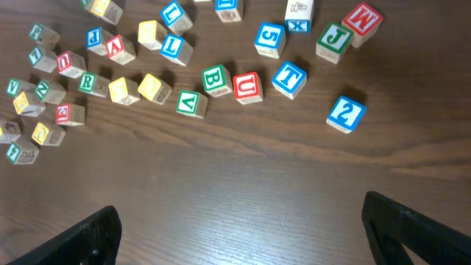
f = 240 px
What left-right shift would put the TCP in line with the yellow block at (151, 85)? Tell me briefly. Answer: Looks like 11.6 cm left.
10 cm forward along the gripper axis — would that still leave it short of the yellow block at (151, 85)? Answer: Yes
